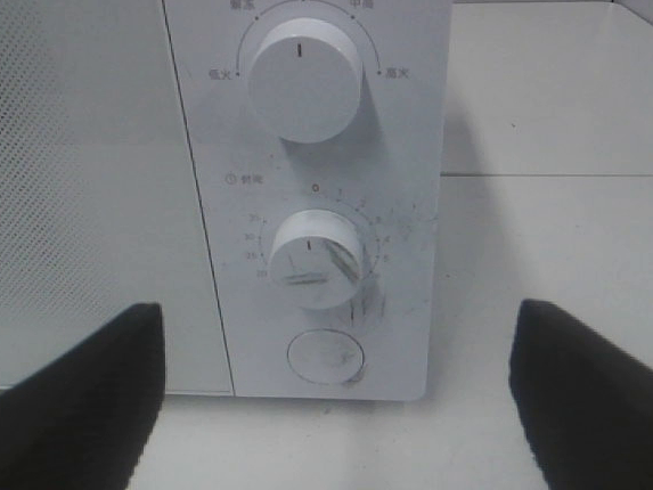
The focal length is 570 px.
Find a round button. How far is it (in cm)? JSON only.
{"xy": [324, 357], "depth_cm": 26.3}
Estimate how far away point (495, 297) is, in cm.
36.3
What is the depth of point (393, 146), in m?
0.205
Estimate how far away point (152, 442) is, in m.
0.280
